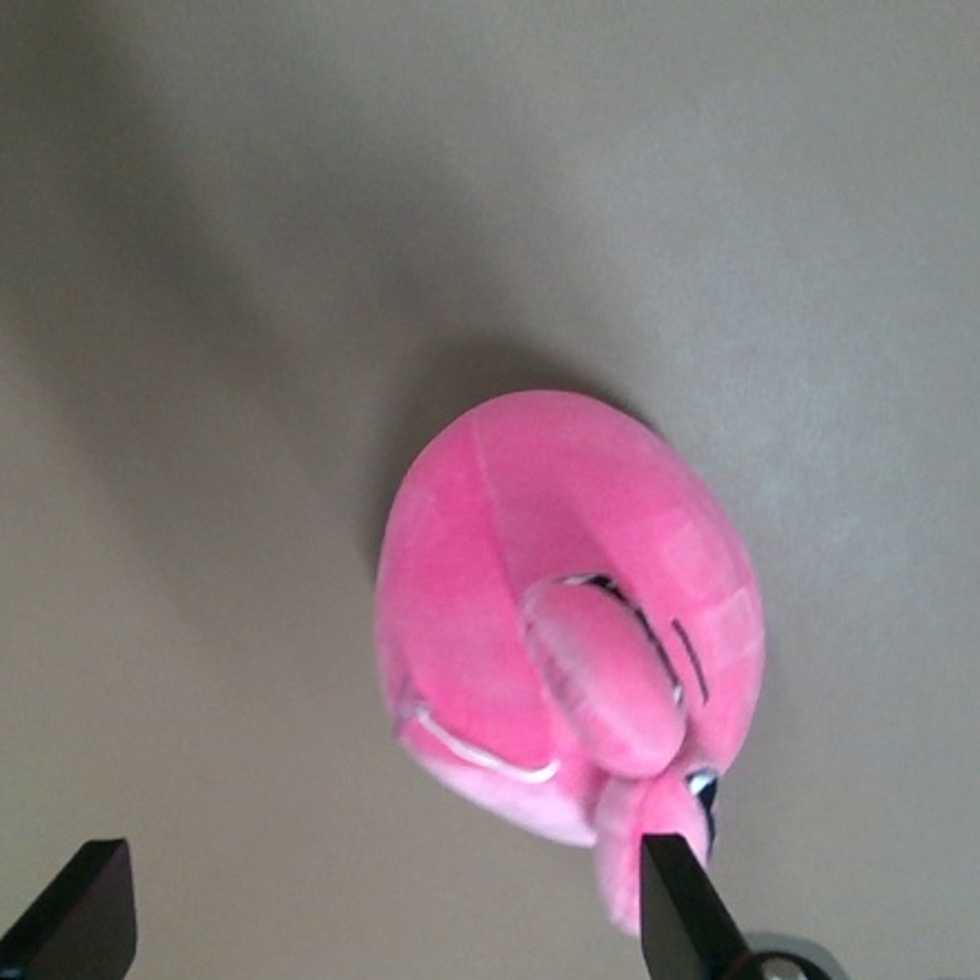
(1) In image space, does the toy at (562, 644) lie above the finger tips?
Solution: yes
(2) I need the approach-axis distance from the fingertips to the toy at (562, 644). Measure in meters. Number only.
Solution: 0.075
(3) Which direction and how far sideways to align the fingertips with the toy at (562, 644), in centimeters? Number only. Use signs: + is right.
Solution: 4.4
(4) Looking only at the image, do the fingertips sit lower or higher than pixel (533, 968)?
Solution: higher
